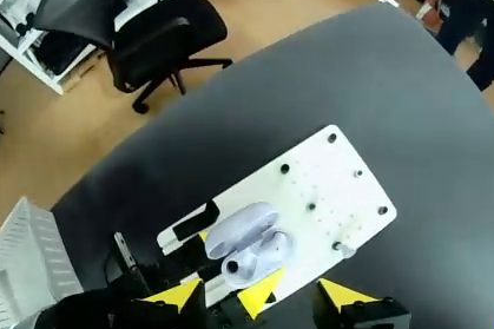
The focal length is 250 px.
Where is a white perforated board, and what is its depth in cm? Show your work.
Location: (327, 176)
Opposite edges: (271, 161), (339, 262)
Size in the image = sqrt((339 - 271)**2 + (262 - 161)**2) = 122 px
Actual size ~ 16.0 cm
Distance from the camera = focal length * actual size / size in the image = 250 * 16.0 / 122 = 32.8 cm
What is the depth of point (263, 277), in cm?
15.1
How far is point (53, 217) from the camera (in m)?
0.336
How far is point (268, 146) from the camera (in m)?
0.345
